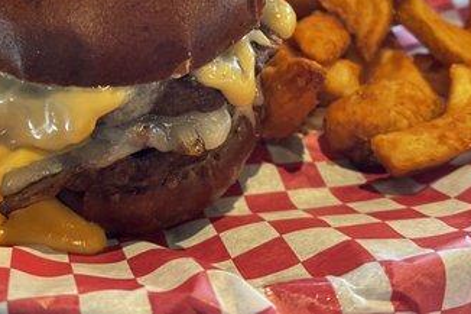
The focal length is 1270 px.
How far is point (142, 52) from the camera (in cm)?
33.1
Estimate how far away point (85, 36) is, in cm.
32.7
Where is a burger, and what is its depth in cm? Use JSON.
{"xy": [71, 38], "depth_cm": 32.6}
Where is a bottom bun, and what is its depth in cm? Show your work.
Location: (159, 185)
Endpoints: (74, 210), (253, 148)
Apparent size = sqrt((253 - 74)^2 + (210 - 148)^2) = 189 px
Physical size ≈ 5.3 cm
Distance = focal length * physical size / apparent size = 1270 * 5.3 / 189 = 35.6 cm
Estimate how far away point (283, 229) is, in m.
0.371
